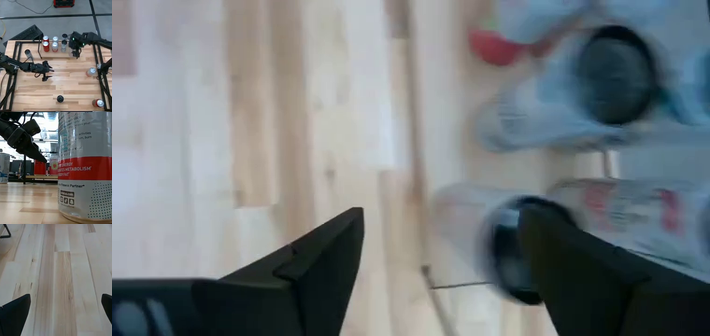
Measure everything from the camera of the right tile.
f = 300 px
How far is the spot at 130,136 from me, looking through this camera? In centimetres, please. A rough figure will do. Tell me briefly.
The camera is 26 centimeters from the spot at 130,136.
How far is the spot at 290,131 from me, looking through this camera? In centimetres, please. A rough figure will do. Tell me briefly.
The camera is 28 centimeters from the spot at 290,131.
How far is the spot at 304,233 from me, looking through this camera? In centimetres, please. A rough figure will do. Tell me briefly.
The camera is 27 centimeters from the spot at 304,233.
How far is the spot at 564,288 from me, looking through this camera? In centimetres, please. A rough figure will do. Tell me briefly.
The camera is 8 centimeters from the spot at 564,288.
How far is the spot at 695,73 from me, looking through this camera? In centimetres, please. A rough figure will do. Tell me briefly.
The camera is 17 centimeters from the spot at 695,73.
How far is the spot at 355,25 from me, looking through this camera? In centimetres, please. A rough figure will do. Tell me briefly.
The camera is 30 centimeters from the spot at 355,25.
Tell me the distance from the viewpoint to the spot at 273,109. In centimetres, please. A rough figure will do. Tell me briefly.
Roughly 28 centimeters from the viewpoint.
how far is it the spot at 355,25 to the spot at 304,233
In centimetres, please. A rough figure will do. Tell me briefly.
They're about 21 centimeters apart.
